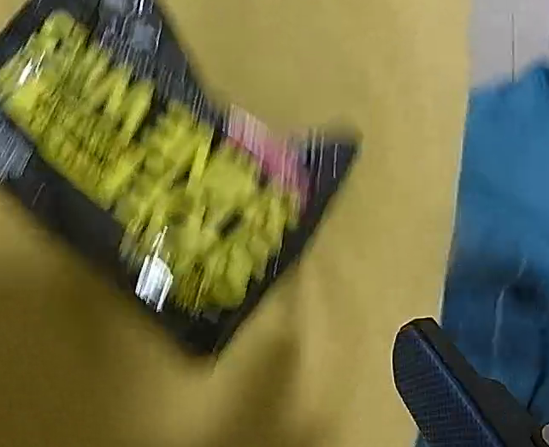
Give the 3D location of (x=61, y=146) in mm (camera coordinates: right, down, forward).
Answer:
(-62, -22, 143)

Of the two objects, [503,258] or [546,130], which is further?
[546,130]

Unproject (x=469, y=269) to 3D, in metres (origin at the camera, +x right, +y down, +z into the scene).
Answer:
(0.181, 0.044, 0.462)

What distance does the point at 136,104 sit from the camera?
148mm

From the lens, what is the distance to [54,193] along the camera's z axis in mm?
144

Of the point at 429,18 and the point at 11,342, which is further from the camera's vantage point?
the point at 429,18

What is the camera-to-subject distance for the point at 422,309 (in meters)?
0.190

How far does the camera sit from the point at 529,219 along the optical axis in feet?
1.539

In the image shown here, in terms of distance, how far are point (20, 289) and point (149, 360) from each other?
4.6cm

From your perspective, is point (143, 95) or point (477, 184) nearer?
point (143, 95)

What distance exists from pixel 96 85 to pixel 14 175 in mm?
36

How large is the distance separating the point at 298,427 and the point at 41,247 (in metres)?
0.106

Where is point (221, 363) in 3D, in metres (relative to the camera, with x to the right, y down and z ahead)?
(-0.016, 0.045, 0.164)

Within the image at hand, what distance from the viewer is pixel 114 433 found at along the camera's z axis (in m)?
0.158

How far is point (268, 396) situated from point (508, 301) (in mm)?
360

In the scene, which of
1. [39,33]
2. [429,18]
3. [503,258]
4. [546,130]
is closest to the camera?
[39,33]

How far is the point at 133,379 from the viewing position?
0.158 meters

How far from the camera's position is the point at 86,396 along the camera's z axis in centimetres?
15.5

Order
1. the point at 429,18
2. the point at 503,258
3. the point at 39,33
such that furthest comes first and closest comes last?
the point at 503,258 > the point at 429,18 > the point at 39,33

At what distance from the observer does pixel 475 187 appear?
1.606 ft

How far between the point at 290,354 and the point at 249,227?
0.149ft

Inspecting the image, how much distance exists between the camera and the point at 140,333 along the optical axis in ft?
0.514

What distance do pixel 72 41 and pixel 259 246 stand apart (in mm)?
84
